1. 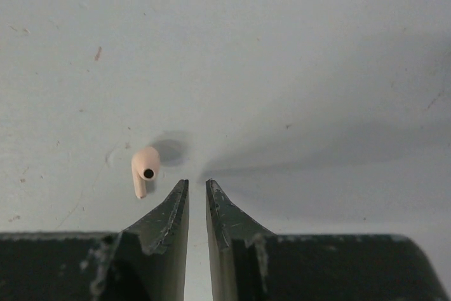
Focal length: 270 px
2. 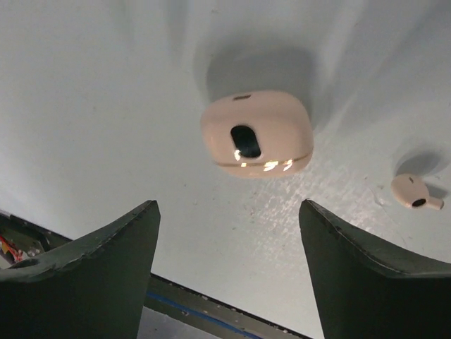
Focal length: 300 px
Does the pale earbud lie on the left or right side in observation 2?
right
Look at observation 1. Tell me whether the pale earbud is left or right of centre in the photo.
left
